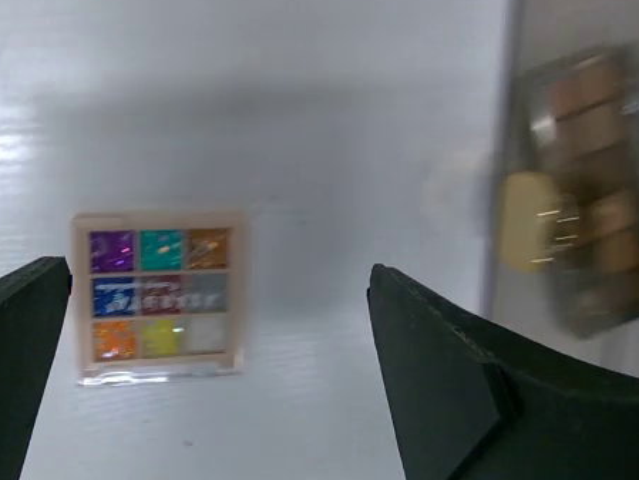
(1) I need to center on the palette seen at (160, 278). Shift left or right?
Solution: left
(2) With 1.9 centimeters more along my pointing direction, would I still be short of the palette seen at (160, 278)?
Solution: Yes
